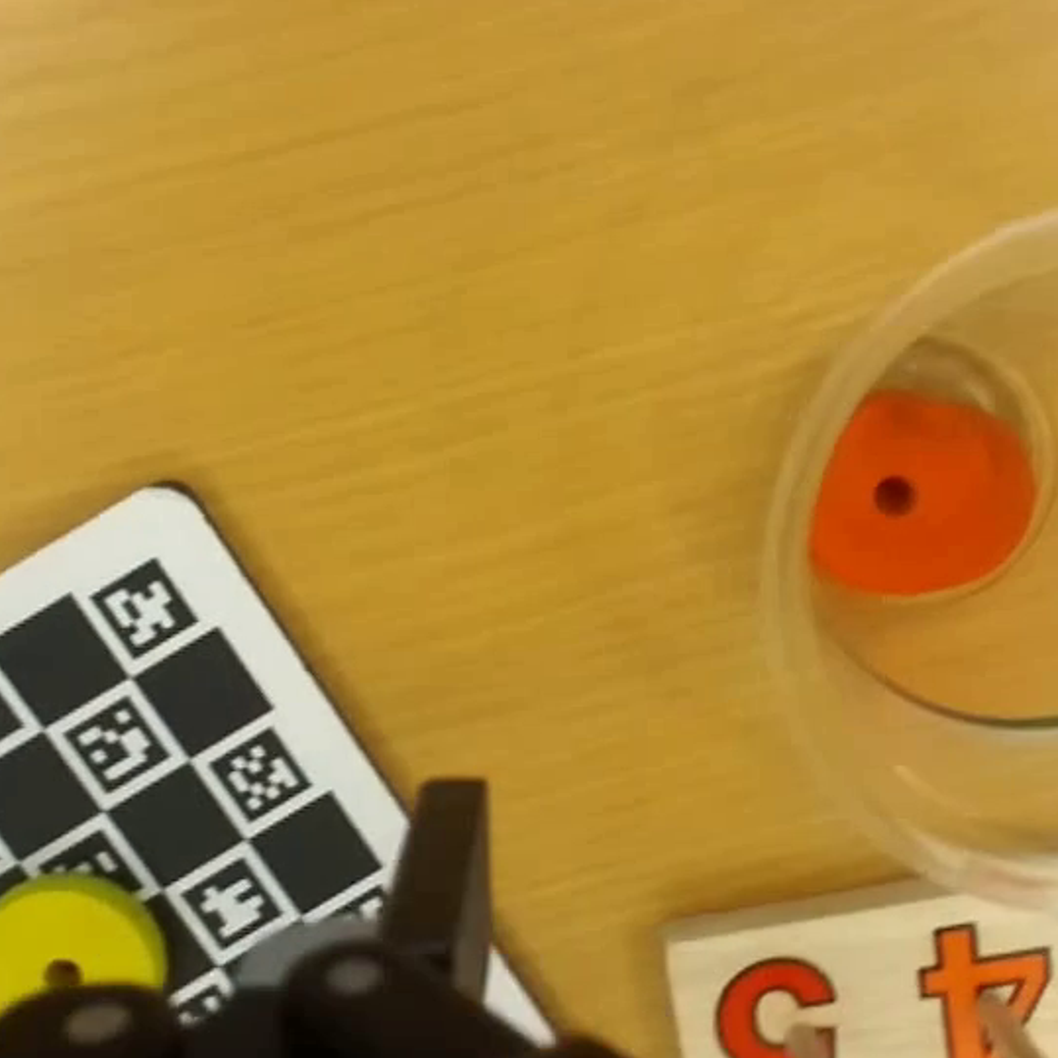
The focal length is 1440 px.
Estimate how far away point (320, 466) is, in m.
0.283
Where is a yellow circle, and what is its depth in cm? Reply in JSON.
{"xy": [65, 931], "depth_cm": 28.1}
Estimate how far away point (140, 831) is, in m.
0.289
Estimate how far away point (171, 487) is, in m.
0.280
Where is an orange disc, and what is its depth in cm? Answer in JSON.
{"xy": [929, 483], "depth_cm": 27.7}
